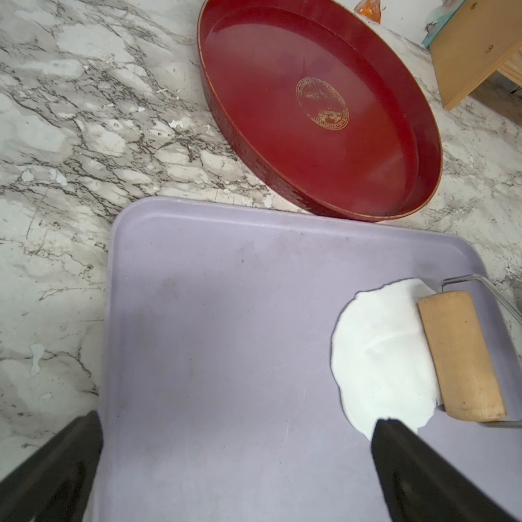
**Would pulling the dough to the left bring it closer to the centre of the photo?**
Yes.

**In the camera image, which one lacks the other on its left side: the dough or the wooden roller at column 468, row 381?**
The dough.

